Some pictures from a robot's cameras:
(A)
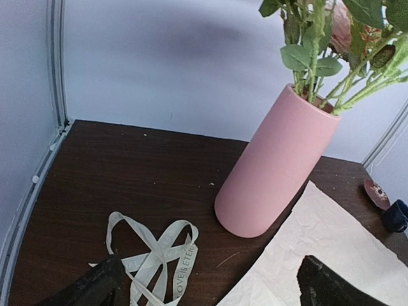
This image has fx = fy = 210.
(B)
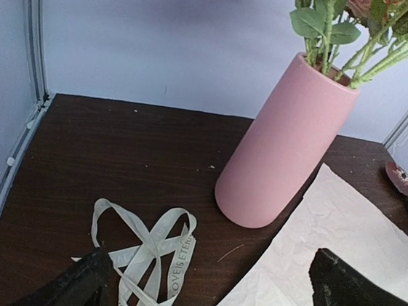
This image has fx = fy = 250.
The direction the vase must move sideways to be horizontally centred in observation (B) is left.
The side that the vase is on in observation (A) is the right.
